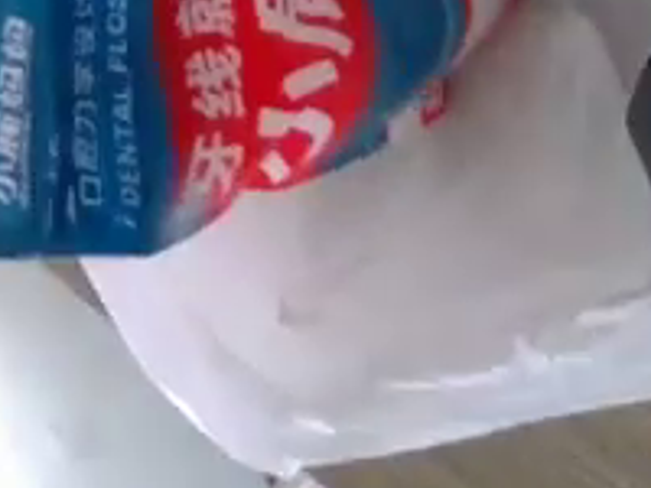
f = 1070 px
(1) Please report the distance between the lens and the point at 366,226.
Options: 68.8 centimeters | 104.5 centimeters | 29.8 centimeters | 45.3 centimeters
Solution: 29.8 centimeters
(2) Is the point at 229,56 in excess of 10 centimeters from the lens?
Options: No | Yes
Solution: Yes
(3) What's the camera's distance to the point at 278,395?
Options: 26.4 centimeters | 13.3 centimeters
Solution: 26.4 centimeters
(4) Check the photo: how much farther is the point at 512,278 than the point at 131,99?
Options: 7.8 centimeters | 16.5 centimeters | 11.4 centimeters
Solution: 7.8 centimeters
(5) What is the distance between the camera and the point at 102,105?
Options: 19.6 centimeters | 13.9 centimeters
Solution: 19.6 centimeters
